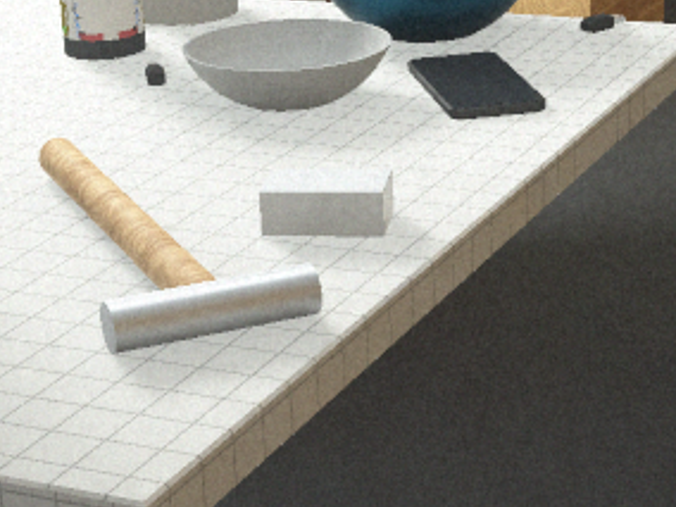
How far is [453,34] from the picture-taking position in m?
1.579

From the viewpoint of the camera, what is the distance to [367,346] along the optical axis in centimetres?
107.9

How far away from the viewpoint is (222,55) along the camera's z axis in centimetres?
149.3

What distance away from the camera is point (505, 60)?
1.532m

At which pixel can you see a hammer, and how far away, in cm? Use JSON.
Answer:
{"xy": [172, 270], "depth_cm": 108.4}

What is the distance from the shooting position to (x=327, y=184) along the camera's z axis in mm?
1193

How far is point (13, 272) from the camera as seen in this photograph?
3.799 ft

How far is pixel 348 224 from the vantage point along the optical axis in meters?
1.185
